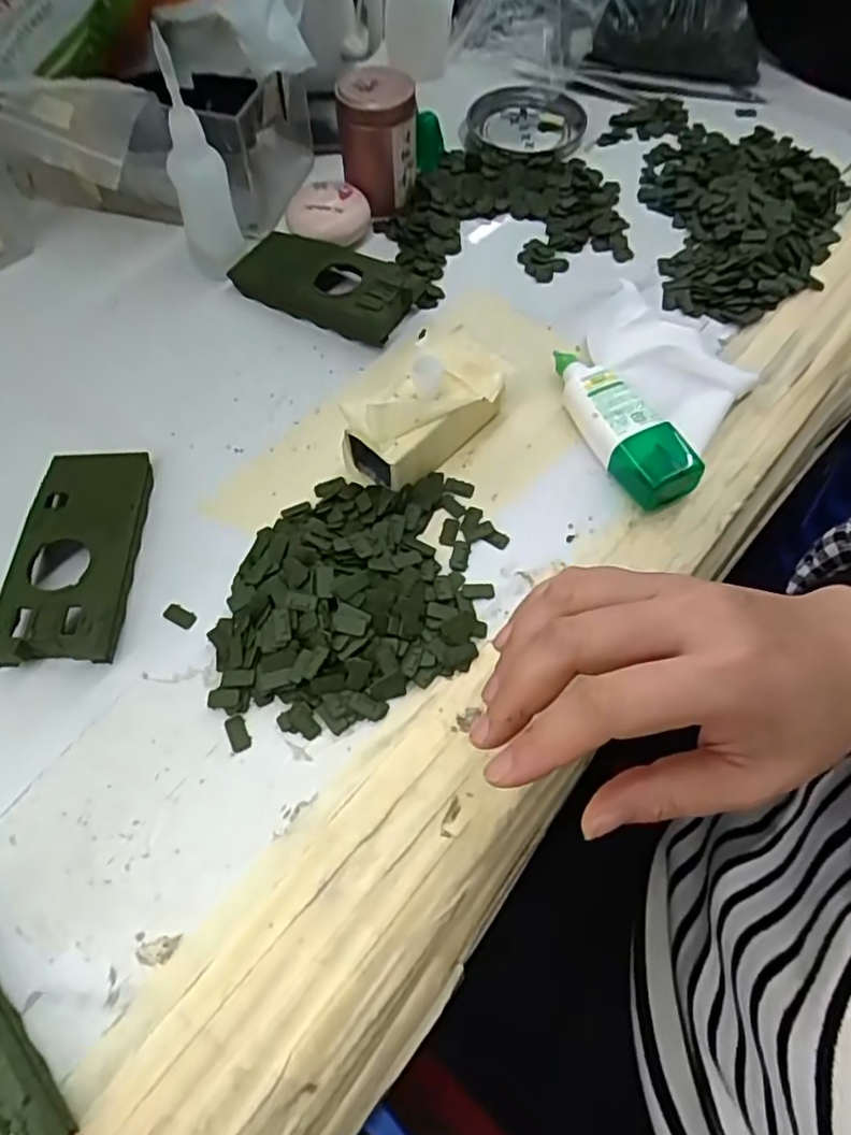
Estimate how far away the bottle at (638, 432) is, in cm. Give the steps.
Edge pixels: (555, 352), (683, 497)
True size ≈ 9.3 cm
Apparent size = √((683 − 555)² + (497 − 352)²) = 193 px
Focal length ≈ 680 px
Depth = focal length × true size ÷ apparent size = 680 × 9.3 ÷ 193 = 32.8 cm
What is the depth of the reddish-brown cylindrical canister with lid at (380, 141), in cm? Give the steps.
Edge pixels: (369, 65), (380, 218)
True size ≈ 9.1 cm
Apparent size = √((380 − 369)² + (218 − 65)²) = 153 px
Depth = focal length × true size ÷ apparent size = 680 × 9.1 ÷ 153 = 40.4 cm
